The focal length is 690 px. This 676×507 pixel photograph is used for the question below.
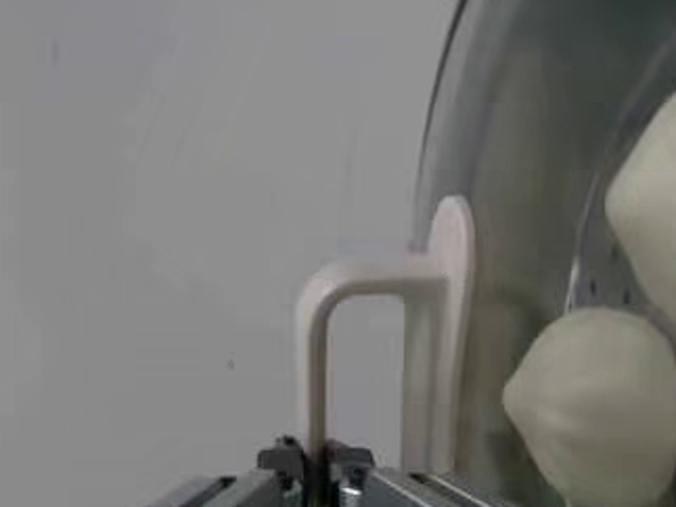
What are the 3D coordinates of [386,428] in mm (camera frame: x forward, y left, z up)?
(532, -36, -135)

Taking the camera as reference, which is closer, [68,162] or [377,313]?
[68,162]

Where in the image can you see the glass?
(515, 101)

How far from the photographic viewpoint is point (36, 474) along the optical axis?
508mm

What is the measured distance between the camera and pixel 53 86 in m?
0.479

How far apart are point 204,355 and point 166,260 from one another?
7.6cm

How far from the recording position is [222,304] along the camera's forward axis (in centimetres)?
50.9

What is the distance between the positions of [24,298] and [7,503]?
0.546ft

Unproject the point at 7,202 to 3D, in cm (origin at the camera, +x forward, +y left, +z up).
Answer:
(48.8, 24.3, 3.8)

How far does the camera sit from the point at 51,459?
0.508 m

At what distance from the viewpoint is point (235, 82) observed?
493 mm

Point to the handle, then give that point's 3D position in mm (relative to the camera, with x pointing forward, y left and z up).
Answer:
(373, 313), at (525, -25, -46)

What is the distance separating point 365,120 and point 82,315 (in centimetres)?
25.2

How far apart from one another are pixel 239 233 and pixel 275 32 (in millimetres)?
143

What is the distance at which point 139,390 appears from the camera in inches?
20.04

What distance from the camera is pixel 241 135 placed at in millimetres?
497

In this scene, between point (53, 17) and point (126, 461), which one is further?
point (126, 461)

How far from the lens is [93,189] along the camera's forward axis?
0.488 m
